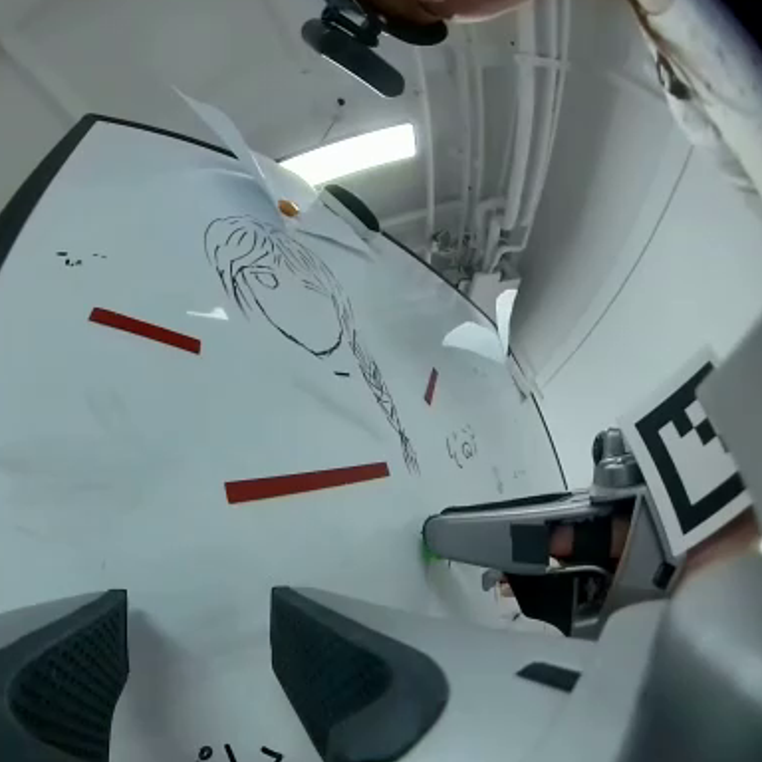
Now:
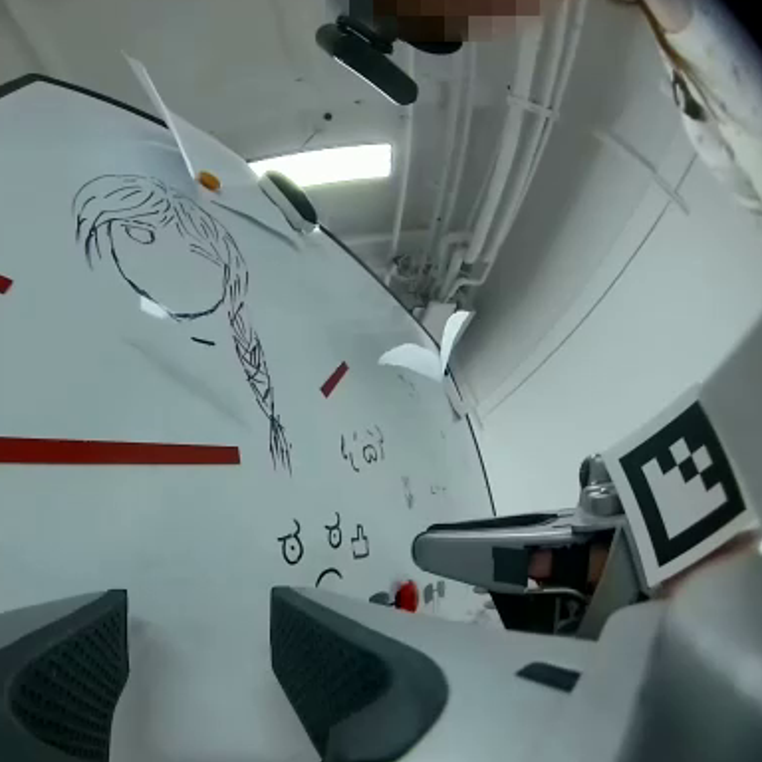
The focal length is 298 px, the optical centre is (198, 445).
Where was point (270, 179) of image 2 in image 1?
[329, 192]
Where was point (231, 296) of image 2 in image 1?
[345, 326]
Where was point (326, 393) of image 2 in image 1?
[429, 401]
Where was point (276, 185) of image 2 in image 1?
[336, 197]
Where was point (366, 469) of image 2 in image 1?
[466, 464]
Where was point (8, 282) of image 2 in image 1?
[197, 342]
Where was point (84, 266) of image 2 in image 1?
[242, 319]
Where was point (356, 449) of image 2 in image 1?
[457, 448]
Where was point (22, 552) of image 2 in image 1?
[276, 569]
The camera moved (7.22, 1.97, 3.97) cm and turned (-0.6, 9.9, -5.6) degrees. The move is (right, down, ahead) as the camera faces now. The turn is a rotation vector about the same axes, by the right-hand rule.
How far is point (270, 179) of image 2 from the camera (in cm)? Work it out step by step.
In image 1: (329, 192)
Lens distortion: too large to triangulate
Depth by eye ≈ 36.4 cm
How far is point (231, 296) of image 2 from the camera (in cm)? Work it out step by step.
In image 1: (345, 326)
Lens distortion: too large to triangulate
Depth by eye ≈ 21.9 cm
